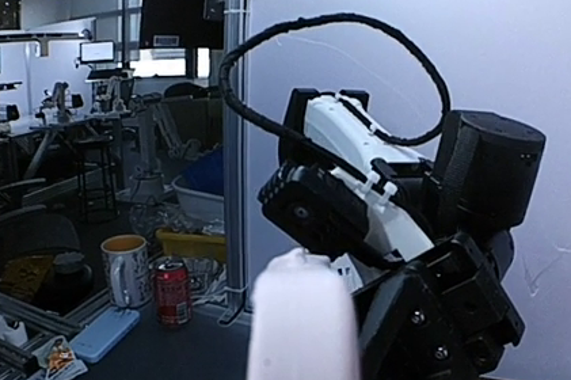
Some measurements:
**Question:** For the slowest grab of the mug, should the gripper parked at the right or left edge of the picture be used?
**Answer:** right

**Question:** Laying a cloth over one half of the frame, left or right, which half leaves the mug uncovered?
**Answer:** right

